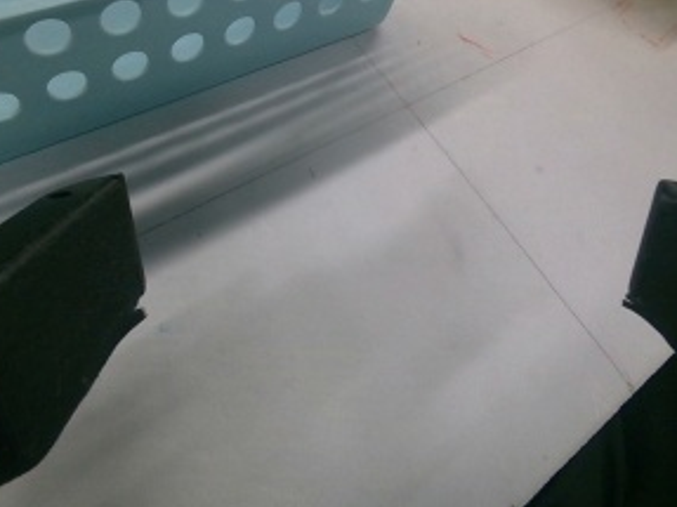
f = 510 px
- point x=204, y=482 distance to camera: 116 mm
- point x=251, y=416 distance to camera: 123 mm
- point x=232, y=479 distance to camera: 117 mm
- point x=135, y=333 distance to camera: 125 mm
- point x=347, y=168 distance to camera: 154 mm
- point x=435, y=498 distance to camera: 124 mm
